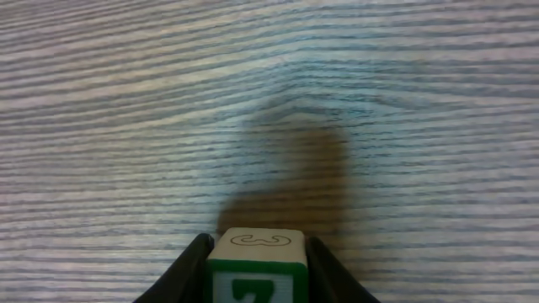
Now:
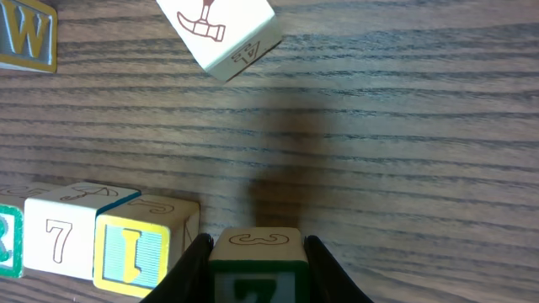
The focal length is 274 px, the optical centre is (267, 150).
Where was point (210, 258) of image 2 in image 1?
on the gripper
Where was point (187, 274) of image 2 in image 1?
on the gripper
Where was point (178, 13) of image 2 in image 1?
out of view
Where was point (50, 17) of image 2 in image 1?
out of view
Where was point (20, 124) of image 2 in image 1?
out of view
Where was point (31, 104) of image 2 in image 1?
out of view
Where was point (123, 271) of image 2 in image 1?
out of view
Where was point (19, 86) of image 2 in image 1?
out of view
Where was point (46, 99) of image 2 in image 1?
out of view
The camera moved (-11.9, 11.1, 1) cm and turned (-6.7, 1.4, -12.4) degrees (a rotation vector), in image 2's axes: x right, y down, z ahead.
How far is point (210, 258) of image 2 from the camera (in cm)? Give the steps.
In image 1: it moves with the camera, so can't triangulate
Depth by eye ≈ 7.5 cm
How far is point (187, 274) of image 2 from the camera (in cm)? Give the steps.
In image 1: it moves with the camera, so can't triangulate
Depth by eye ≈ 6.5 cm
